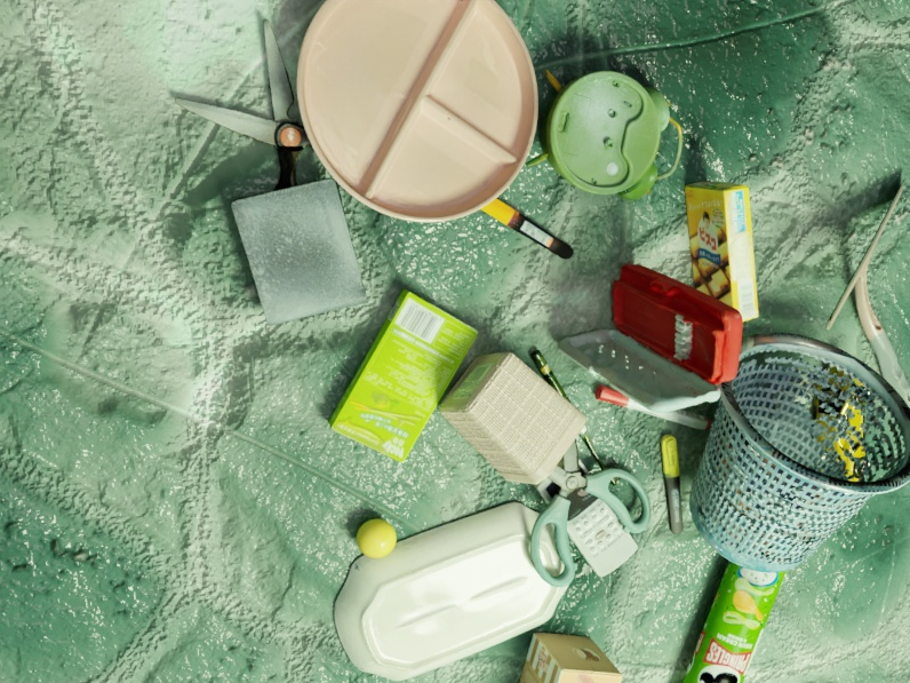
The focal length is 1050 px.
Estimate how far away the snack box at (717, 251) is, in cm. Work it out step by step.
Opposite edges: (732, 184), (744, 320)
Real span across the line of sight: about 14.5 cm
Apparent span = sqrt((744 - 732)^2 + (320 - 184)^2) = 137 px
Depth = focal length * real span / apparent span = 1050 * 14.5 / 137 = 111.1 cm
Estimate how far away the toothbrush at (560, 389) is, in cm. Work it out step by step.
Opposite edges: (531, 347), (604, 468)
Real span across the line of sight: about 15.4 cm
Apparent span = sqrt((604 - 531)^2 + (468 - 347)^2) = 141 px
Depth = focal length * real span / apparent span = 1050 * 15.4 / 141 = 114.7 cm
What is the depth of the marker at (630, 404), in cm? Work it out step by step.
Opposite edges: (594, 390), (709, 427)
Real span across the line of sight: about 13.4 cm
Apparent span = sqrt((709 - 594)^2 + (427 - 390)^2) = 121 px
Depth = focal length * real span / apparent span = 1050 * 13.4 / 121 = 116.3 cm
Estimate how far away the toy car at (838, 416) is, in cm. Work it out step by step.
Opposite edges: (834, 366), (840, 478)
Real span across the line of sight: about 13.2 cm
Apparent span = sqrt((840 - 834)^2 + (478 - 366)^2) = 112 px
Depth = focal length * real span / apparent span = 1050 * 13.2 / 112 = 123.8 cm
